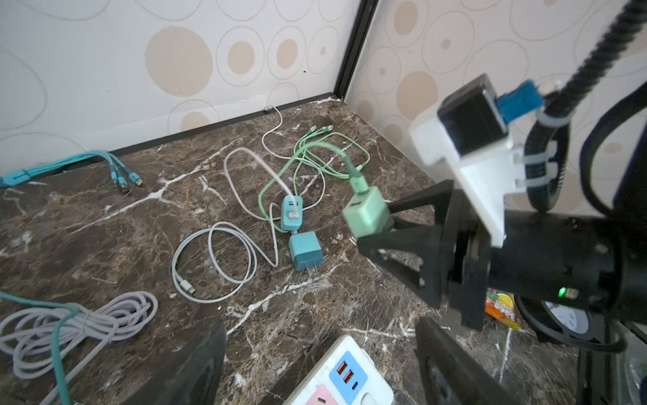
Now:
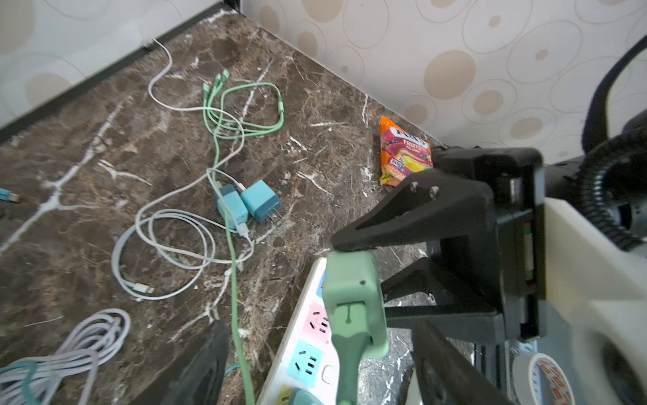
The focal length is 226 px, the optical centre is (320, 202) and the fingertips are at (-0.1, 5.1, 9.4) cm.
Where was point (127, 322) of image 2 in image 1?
[153, 312]
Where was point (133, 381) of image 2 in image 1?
[129, 374]
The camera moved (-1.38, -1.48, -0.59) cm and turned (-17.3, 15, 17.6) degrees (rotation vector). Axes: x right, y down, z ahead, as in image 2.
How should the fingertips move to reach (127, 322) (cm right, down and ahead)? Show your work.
In image 1: (153, 312)
Lens distortion: small, but non-square pixels can throw off triangulation
Estimated depth ~ 23.4 cm
Right of the camera ~ -20.0 cm
Down from the camera ~ 11.6 cm
Offset = (right, down, depth) - fingertips = (-20.0, 11.6, 23.4) - (-0.1, 5.1, 9.4) = (-19.9, 6.5, 14.0) cm
If I closed now, would that point be between the fingertips? no
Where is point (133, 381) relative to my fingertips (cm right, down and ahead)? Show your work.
In image 1: (129, 374)
Lens distortion: small, but non-square pixels can throw off triangulation
Estimated depth ~ 22.8 cm
Right of the camera ~ -19.0 cm
Down from the camera ~ 16.8 cm
Offset = (right, down, depth) - fingertips = (-19.0, 16.8, 22.8) - (-0.1, 5.1, 9.4) = (-18.9, 11.7, 13.4) cm
If I closed now, would that point be between the fingertips? no
